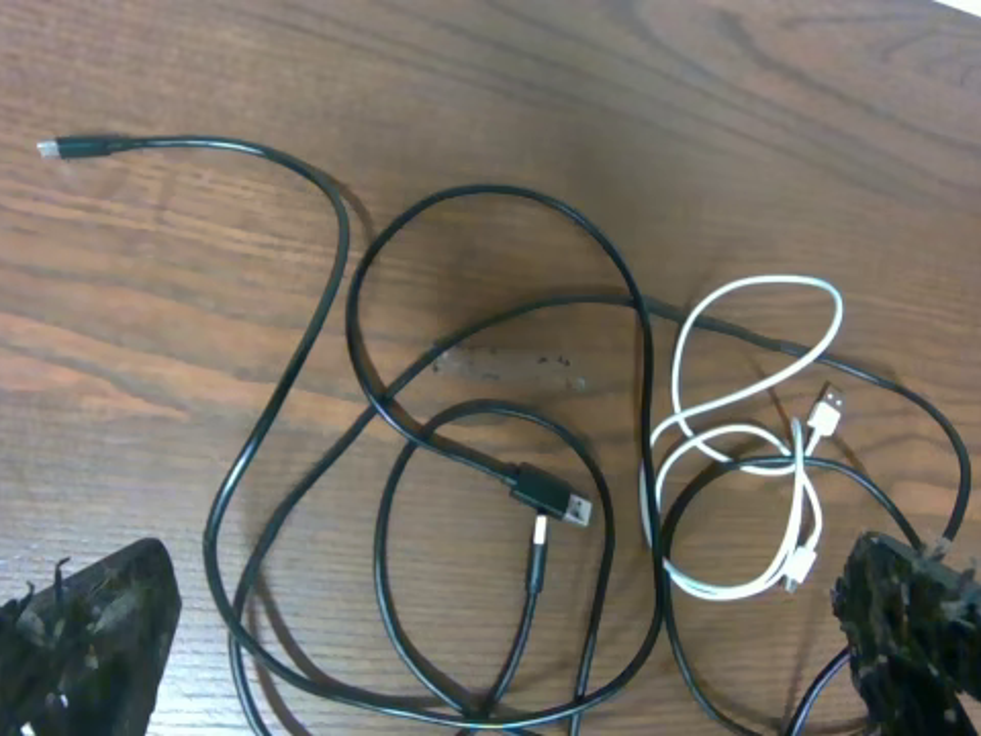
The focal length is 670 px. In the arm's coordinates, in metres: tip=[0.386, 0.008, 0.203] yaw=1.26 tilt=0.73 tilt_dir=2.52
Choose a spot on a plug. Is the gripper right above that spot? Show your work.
Plug: pixel (540, 489)
Spot straight below the gripper: (373, 563)
Gap right in the picture ≈ 0.074 m
Gap up in the picture ≈ 0.033 m
Picture right, in the arm's axes = (cos(yaw), sin(yaw)) = (cos(1.26), sin(1.26)) = (0.306, 0.952)
Picture up, in the arm's axes = (-sin(yaw), cos(yaw)) = (-0.952, 0.306)
Move = gap right · picture right + gap up · picture up = 0.074 · (0.306, 0.952) + 0.033 · (-0.952, 0.306) = (-0.009, 0.081) m
New position = tip + move = (0.386, 0.008) + (-0.009, 0.081) = (0.377, 0.089) m
Length of the move = √((-0.009)² + 0.081²) = 0.081 m
Lined up (within 0.02 m)? 0.081 ≥ 0.02, so no
